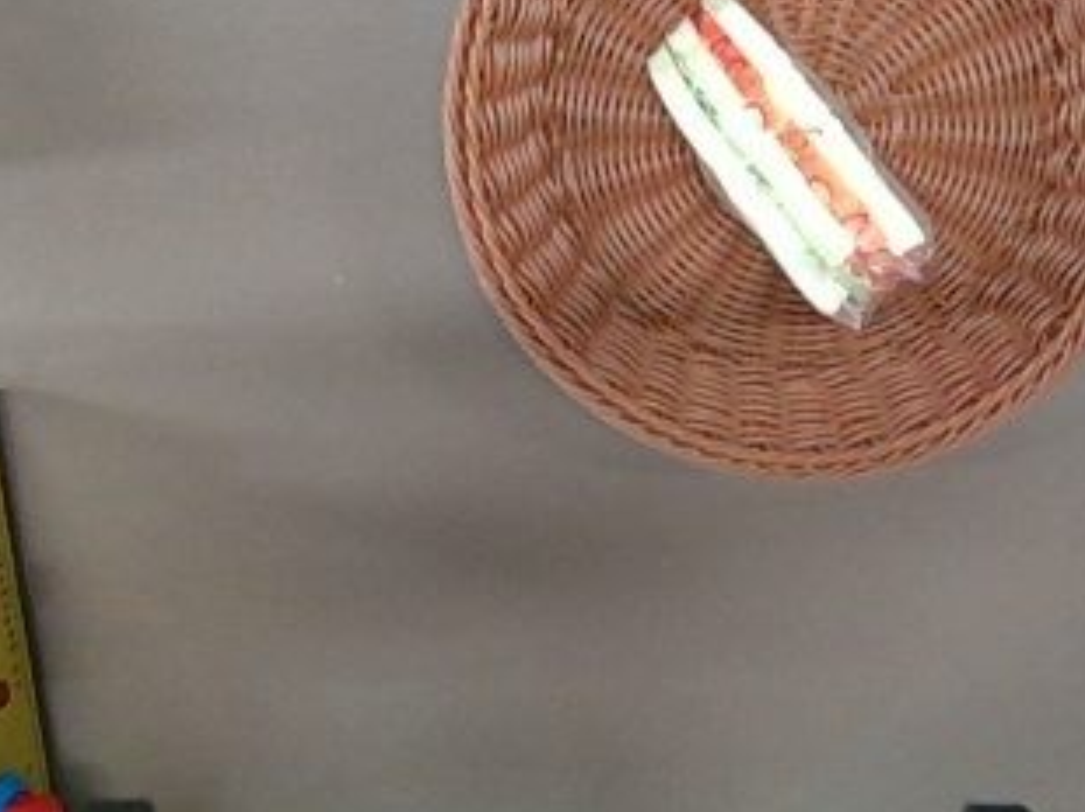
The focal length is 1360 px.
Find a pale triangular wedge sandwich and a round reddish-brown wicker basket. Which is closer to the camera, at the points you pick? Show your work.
Pale triangular wedge sandwich: at (789, 166), depth ≈ 51.2 cm
Round reddish-brown wicker basket: at (596, 281), depth ≈ 60.4 cm
Depths: 51.2 < 60.4
Answer: pale triangular wedge sandwich
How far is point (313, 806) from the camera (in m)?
0.708
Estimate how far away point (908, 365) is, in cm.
60.2
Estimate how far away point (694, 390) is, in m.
0.601
